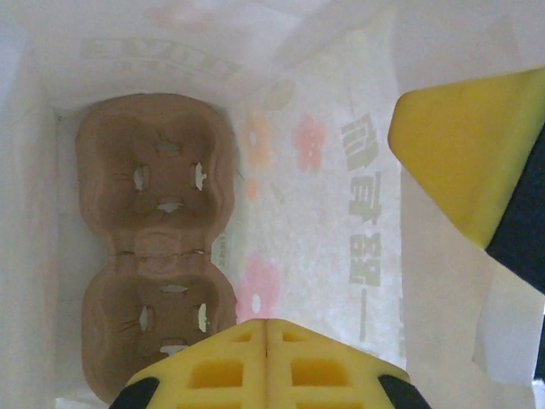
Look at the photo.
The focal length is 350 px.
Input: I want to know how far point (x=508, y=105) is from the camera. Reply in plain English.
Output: Point (x=508, y=105) sits 6.1 cm from the camera.
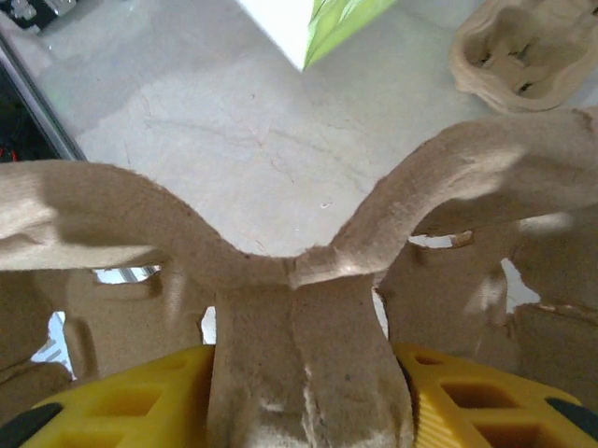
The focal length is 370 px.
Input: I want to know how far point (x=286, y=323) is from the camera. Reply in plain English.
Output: Point (x=286, y=323) sits 6.5 cm from the camera.
